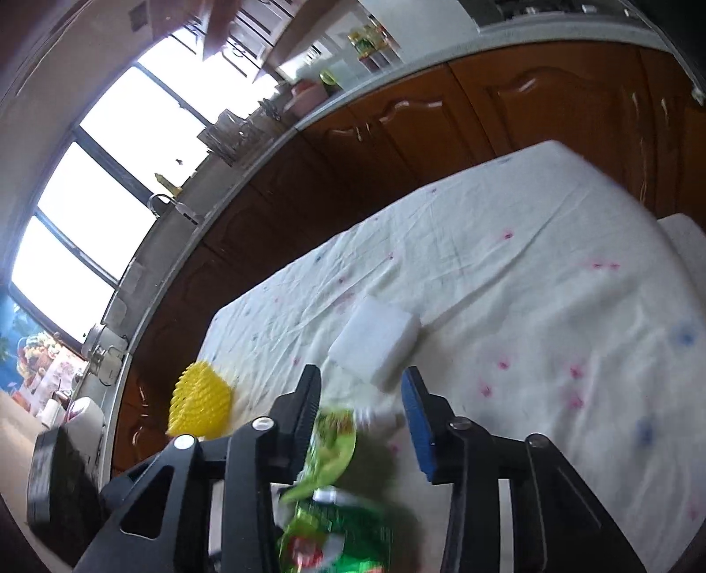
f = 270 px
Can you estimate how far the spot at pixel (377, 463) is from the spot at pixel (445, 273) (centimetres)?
about 15.2 centimeters
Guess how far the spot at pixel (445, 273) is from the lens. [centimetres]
about 21.1 centimeters
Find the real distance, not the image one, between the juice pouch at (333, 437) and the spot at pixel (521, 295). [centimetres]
about 15.1 centimeters
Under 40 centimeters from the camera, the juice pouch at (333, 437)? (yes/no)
yes
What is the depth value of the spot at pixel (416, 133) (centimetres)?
about 72.1 centimeters
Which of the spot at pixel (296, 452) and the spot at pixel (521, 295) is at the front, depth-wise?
the spot at pixel (296, 452)
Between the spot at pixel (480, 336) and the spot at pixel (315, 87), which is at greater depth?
the spot at pixel (315, 87)
